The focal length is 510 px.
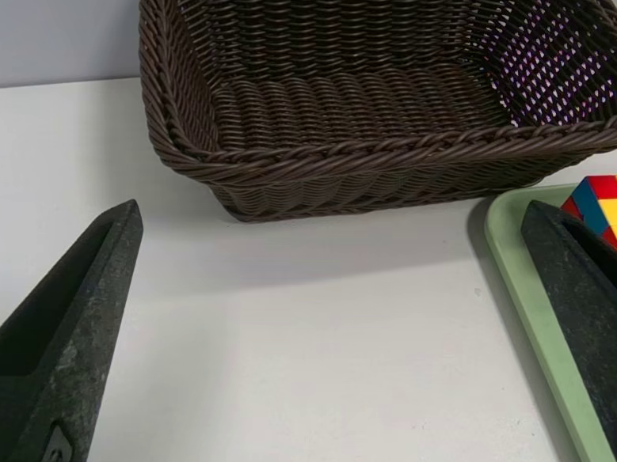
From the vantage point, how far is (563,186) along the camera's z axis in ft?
1.214

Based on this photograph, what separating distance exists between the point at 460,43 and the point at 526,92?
72 mm

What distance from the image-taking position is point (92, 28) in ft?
1.253

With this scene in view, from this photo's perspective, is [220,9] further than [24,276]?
Yes

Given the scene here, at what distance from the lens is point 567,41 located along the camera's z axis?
359 millimetres

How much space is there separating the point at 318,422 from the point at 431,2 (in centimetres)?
31.7

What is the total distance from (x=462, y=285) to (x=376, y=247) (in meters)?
0.060

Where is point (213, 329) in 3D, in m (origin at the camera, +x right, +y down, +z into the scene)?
(-0.058, 0.059, 0.306)

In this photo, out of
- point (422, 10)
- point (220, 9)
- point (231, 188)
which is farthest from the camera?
point (422, 10)

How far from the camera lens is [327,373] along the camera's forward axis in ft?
0.973

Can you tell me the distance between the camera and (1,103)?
399 millimetres

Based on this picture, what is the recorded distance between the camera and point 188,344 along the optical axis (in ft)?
0.984

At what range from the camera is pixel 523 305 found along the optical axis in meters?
0.315

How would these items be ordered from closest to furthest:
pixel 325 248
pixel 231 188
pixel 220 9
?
1. pixel 231 188
2. pixel 325 248
3. pixel 220 9

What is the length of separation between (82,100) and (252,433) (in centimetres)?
29.4

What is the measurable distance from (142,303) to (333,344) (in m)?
0.120

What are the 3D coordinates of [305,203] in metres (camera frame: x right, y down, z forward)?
(-0.002, -0.017, 0.329)

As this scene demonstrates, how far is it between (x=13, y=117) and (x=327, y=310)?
0.953ft

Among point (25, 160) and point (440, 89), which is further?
point (440, 89)

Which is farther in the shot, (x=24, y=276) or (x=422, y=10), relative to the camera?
(x=422, y=10)

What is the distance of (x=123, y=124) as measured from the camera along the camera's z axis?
39.3 centimetres

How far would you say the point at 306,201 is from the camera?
1.066 feet

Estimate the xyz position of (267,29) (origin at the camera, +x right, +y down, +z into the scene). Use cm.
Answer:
(-3.2, -15.3, 38.6)
